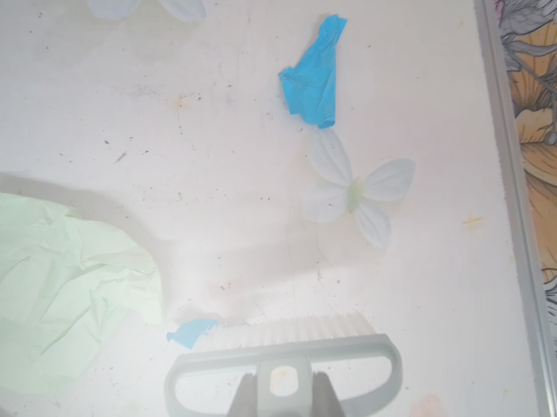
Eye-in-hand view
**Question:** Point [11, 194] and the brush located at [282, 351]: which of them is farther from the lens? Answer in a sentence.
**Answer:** That would be point [11, 194].

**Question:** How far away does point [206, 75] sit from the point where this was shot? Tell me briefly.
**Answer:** 24.1 centimeters, roughly.

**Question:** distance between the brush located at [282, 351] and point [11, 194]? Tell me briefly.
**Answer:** Around 21.6 centimeters, point to point.

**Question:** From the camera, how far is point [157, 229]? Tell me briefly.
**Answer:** Roughly 21.0 centimeters from the viewpoint.

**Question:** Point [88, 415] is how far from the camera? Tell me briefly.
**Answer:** Around 17.9 centimeters.

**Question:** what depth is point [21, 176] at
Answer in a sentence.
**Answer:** I'd say 20.0 centimeters.

